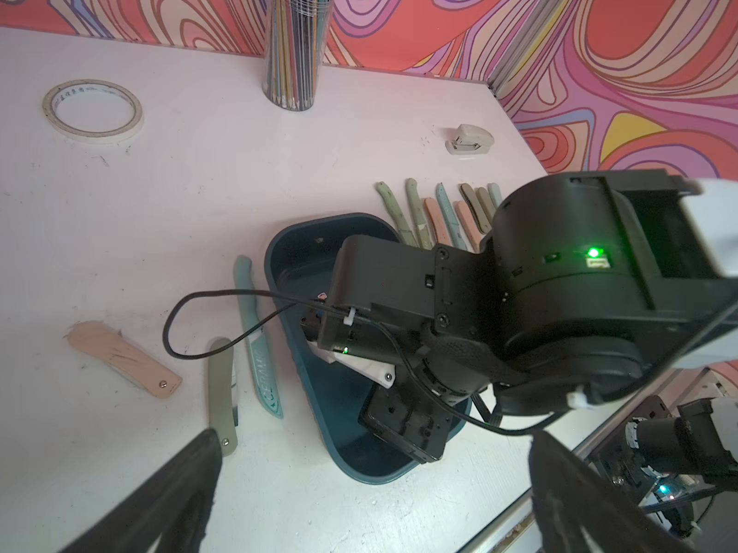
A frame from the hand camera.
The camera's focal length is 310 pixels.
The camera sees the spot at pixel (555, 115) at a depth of 72.1 cm.
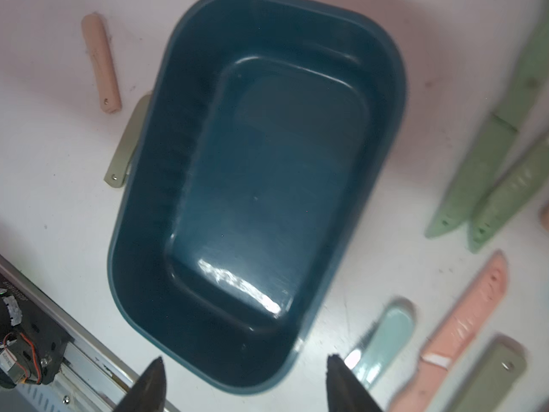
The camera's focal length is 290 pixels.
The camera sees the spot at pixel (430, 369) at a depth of 22.5 cm.
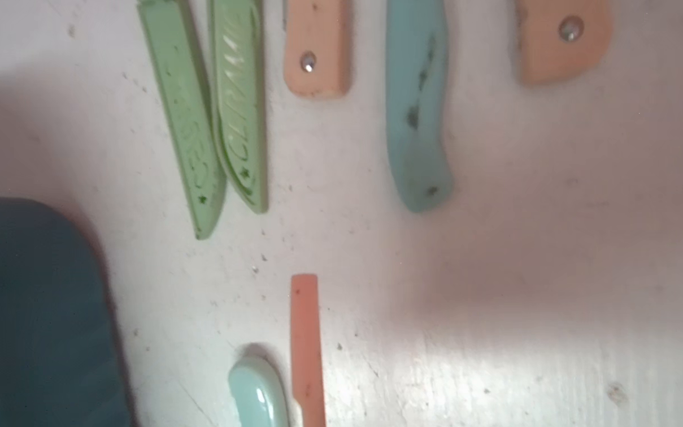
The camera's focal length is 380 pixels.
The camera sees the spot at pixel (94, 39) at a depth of 17.2 cm.
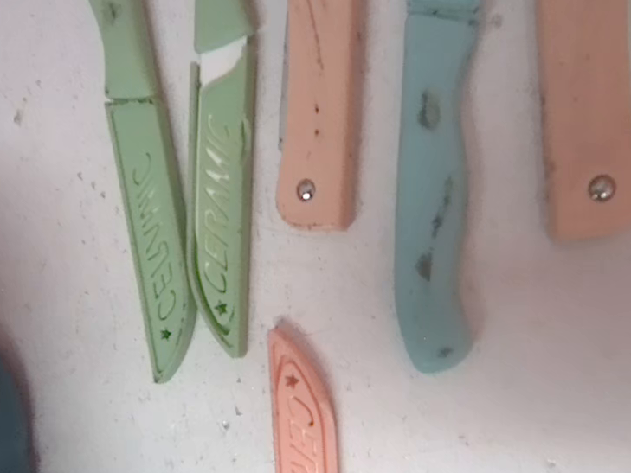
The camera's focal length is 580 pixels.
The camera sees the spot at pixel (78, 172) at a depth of 21.0 cm.
